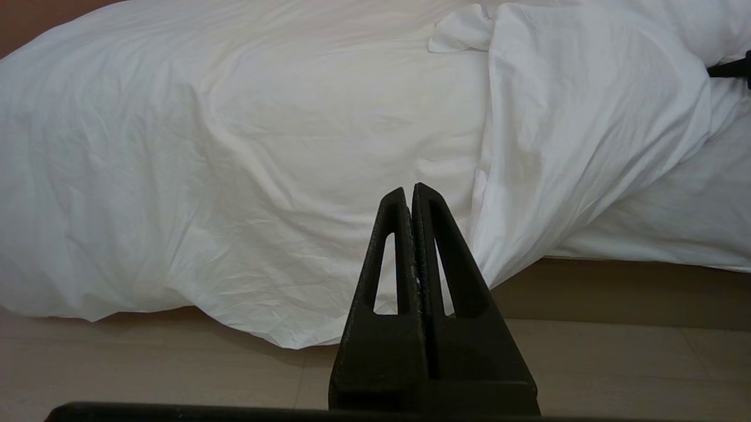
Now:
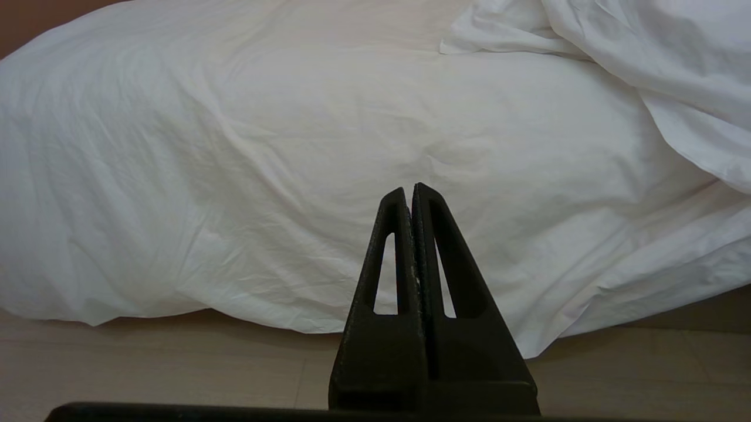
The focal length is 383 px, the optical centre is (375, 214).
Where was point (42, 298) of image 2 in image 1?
[39, 292]
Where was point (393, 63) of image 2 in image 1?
[383, 64]
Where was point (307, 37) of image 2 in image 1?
[301, 39]
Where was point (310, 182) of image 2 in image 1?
[298, 179]
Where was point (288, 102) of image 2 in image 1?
[279, 100]
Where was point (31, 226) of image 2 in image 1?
[29, 220]
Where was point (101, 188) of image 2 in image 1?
[97, 183]
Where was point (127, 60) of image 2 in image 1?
[125, 59]
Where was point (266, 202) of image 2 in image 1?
[255, 199]
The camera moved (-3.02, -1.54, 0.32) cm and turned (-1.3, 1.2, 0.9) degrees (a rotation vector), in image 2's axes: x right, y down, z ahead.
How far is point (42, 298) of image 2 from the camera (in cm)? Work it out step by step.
Same point in image 1: (39, 292)
Lens distortion: small
Corrected for the turn = (39, 292) rotated by (1.3, -1.2, -0.9) degrees = (27, 290)
Disparity in x = 27 - 42 = -15 px
Pixels from centre = 27 - 375 = -348 px
Depth = (focal length × move right - pixels from centre × move ahead) / disparity = (383 × (-3.02) - (-348) × 0.32) / (-15) = (-1156.66 - (-111.36)) / (-15) = -1045.3 / (-15) = 69.7 cm
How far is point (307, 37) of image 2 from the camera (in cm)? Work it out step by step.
Same point in image 1: (301, 39)
Lens distortion: small
Corrected for the turn = (301, 39) rotated by (1.3, -1.2, -0.9) degrees = (289, 29)
Disparity in x = 289 - 307 = -18 px
Pixels from centre = 289 - 375 = -86 px
Depth = (focal length × move right - pixels from centre × move ahead) / disparity = (383 × (-3.02) - (-86) × 0.32) / (-18) = (-1156.66 - (-27.52)) / (-18) = -1129.14 / (-18) = 62.7 cm
